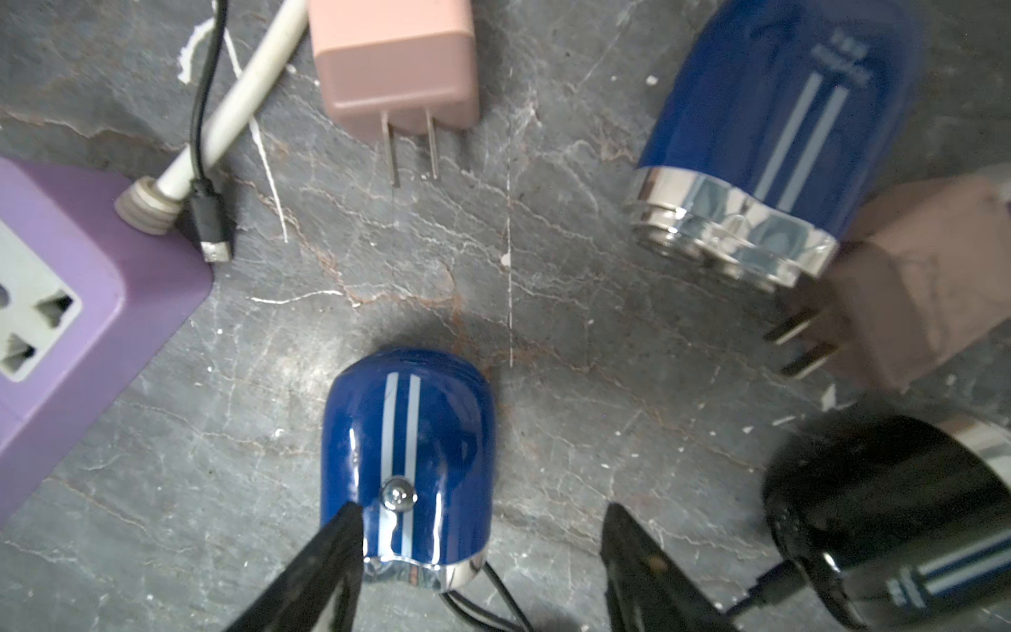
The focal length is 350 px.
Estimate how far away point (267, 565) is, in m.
0.146
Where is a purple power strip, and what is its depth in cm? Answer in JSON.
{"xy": [138, 279], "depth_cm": 9.9}
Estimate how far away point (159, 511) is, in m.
0.142
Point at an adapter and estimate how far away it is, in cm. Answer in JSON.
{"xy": [395, 53], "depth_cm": 8.8}
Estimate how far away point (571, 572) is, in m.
0.145
